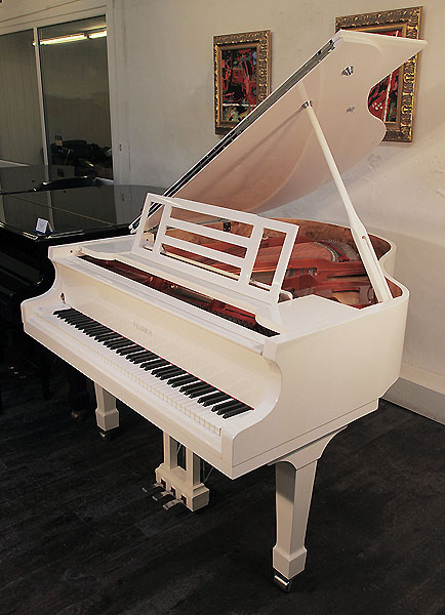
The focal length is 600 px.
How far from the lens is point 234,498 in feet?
8.43

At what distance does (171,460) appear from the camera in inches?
98.6

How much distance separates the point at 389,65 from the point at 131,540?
200 centimetres

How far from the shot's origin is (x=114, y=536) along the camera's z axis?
233 centimetres

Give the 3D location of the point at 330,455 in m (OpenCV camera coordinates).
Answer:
(0.53, 0.72, 2.91)

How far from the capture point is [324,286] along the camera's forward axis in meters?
2.27

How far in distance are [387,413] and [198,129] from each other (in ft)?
8.26

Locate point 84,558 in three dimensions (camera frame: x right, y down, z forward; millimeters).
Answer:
(-514, 935, 2221)

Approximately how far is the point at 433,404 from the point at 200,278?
181 centimetres

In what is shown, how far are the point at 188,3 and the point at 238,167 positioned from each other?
8.36ft

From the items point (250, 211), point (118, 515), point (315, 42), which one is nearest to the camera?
point (118, 515)

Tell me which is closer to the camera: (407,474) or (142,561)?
(142,561)

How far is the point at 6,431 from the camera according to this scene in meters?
3.05

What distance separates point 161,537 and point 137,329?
0.83 metres

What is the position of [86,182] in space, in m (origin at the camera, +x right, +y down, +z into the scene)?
(-1.22, -1.12, 5.37)

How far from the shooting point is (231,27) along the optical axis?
4.05 meters

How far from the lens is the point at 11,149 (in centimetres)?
718

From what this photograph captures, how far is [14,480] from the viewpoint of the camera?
2.67 m

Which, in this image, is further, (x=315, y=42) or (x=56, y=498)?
(x=315, y=42)

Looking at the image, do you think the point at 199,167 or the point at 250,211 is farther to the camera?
the point at 250,211

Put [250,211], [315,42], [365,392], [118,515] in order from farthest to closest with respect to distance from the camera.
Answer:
[315,42] > [250,211] > [118,515] > [365,392]

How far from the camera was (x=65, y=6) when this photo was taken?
5613 millimetres

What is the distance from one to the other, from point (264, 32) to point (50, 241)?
199cm
